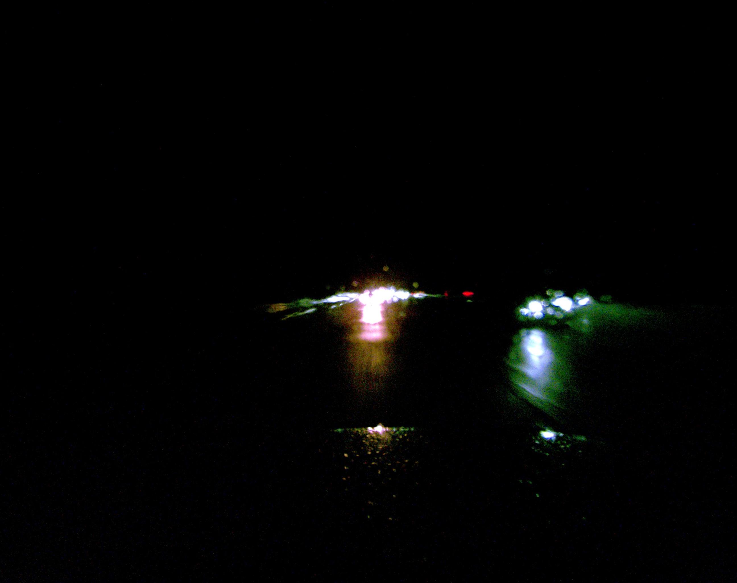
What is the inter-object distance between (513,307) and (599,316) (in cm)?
547

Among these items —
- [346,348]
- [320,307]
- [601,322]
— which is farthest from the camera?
[320,307]

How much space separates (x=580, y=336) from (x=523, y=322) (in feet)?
12.5

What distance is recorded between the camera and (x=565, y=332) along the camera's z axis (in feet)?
31.2

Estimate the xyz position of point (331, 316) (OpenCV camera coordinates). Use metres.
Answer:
(-2.82, 1.57, 18.72)

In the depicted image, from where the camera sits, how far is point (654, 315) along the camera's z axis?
13.2 meters

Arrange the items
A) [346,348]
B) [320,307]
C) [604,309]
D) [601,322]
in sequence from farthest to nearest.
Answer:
[320,307] → [604,309] → [601,322] → [346,348]

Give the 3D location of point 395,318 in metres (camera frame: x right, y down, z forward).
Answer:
(1.61, 1.51, 16.14)

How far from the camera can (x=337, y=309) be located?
25.2m

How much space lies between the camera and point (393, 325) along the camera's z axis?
12.9m

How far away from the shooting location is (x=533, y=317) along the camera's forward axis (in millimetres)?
12730

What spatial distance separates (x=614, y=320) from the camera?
12185 mm

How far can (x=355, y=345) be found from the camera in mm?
8300

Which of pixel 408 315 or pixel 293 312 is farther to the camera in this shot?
pixel 293 312

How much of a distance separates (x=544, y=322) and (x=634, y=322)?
3.42 metres

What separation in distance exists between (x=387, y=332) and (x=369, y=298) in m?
22.5

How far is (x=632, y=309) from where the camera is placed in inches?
568

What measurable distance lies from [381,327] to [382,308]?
12.9 meters

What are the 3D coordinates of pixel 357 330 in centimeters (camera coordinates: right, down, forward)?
(-56, 158, 1141)

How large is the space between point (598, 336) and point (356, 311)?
16.6 m

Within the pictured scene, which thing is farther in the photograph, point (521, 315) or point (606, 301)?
point (606, 301)

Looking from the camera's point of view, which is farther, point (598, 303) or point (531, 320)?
point (598, 303)

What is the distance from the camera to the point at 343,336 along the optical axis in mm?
10056
